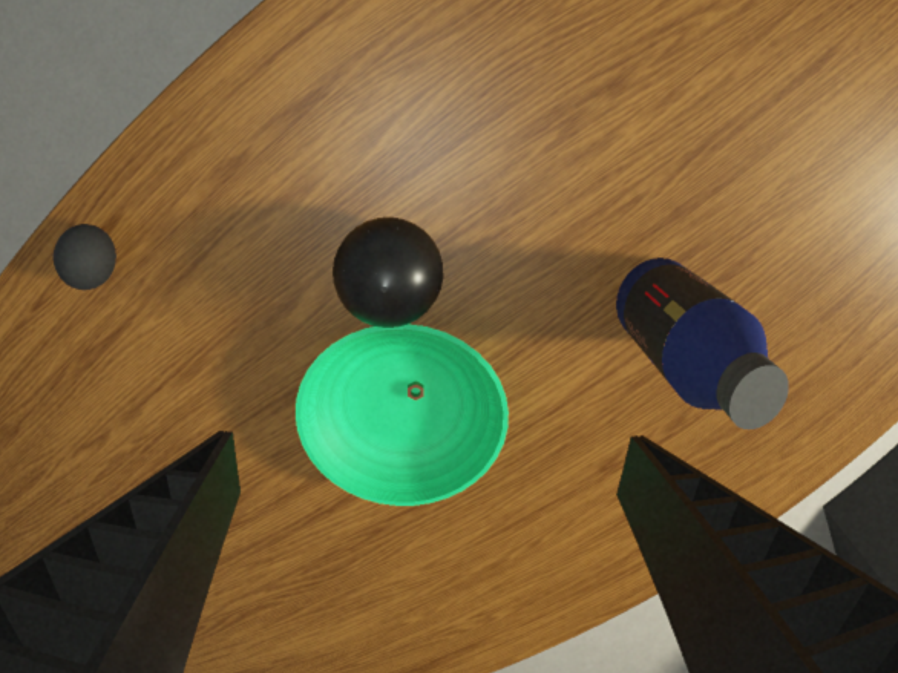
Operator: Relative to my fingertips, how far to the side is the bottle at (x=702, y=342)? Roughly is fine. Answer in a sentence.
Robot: The lateral shift required before the jaws line up with the bottle at (x=702, y=342) is 12 centimetres right.
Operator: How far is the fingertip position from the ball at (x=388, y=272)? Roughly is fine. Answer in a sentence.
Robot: The distance from the fingertips to the ball at (x=388, y=272) is 15 centimetres.
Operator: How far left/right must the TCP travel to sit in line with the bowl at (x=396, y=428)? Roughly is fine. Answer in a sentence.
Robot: The left/right gap between the gripper fingers and the bowl at (x=396, y=428) measures 1 centimetre left.
